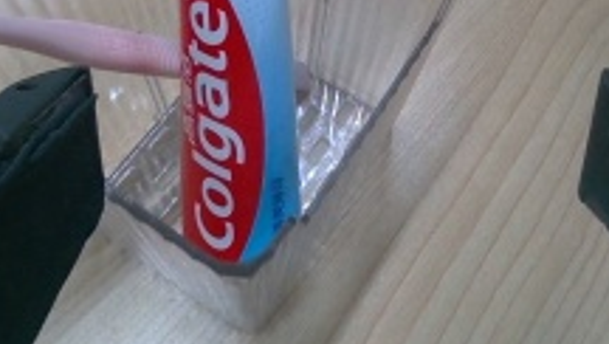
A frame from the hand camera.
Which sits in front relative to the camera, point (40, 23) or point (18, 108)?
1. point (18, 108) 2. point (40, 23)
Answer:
1
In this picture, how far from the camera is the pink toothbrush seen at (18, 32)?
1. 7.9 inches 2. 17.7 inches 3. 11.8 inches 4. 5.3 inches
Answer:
4
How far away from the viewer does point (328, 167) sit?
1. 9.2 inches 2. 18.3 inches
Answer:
1
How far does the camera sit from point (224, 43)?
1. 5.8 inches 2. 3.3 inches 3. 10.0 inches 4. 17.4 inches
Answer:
1
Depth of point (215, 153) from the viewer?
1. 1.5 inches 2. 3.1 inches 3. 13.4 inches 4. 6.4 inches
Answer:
4
